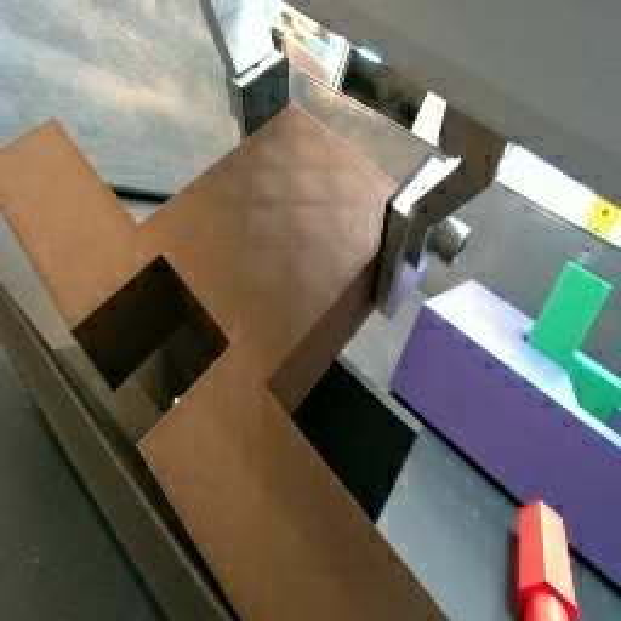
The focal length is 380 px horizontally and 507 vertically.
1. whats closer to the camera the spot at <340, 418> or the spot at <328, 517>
The spot at <328, 517>
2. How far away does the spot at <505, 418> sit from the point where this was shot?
~0.222 m
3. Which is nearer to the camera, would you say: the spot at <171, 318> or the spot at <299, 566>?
The spot at <299, 566>
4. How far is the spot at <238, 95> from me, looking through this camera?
~0.141 m
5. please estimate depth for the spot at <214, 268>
~0.117 m
